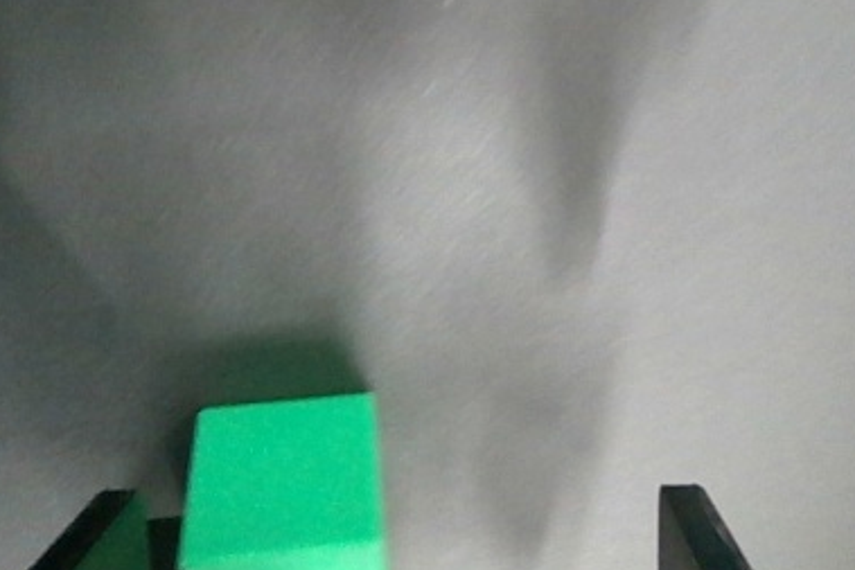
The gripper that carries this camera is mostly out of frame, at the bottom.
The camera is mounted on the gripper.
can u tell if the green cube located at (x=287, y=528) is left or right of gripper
left

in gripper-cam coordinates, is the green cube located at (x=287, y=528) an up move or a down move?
up

